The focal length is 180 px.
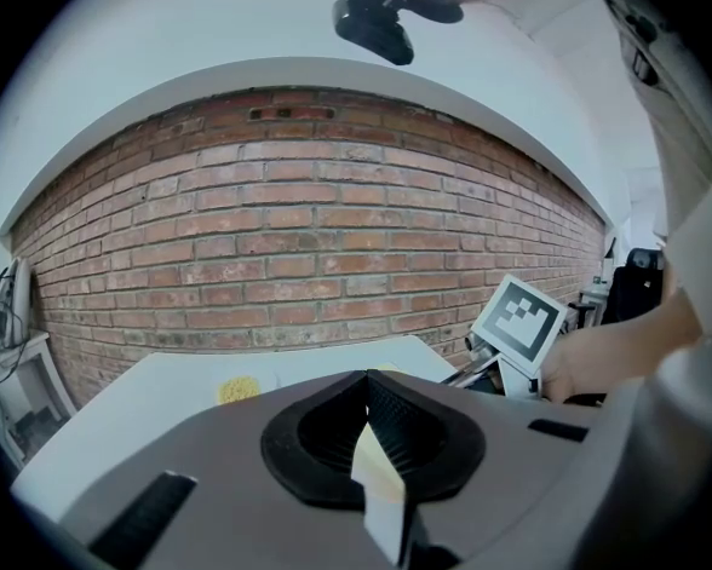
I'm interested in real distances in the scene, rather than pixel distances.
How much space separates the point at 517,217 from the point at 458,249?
1.207 feet

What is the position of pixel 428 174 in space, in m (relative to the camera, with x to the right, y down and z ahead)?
(0.202, -0.319, 0.456)

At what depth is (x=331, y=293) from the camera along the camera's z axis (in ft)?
1.489

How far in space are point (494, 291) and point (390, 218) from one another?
0.478 m

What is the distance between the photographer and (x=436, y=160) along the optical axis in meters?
0.454

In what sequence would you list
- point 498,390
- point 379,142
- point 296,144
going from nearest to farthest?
point 498,390 → point 296,144 → point 379,142

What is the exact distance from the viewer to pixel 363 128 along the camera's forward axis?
0.401 metres

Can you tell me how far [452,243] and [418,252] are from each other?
0.123m

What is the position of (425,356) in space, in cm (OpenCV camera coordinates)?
(16.8, 17.4, 40.7)

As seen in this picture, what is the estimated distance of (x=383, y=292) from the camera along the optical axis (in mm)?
481

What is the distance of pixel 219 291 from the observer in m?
0.395

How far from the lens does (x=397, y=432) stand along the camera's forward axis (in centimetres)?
7.4

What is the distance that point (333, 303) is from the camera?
45.9 cm

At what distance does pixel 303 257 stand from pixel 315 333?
0.195 meters

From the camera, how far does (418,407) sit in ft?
0.210

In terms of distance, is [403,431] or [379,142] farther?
[379,142]

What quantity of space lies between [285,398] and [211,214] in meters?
0.482

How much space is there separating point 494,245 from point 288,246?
0.661 m

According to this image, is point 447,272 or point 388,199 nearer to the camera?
point 388,199

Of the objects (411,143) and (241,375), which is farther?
(411,143)

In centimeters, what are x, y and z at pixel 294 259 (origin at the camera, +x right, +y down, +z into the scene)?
(-14.5, -6.1, 42.4)

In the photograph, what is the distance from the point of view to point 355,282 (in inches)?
18.22

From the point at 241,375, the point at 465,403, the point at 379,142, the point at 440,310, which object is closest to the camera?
the point at 465,403
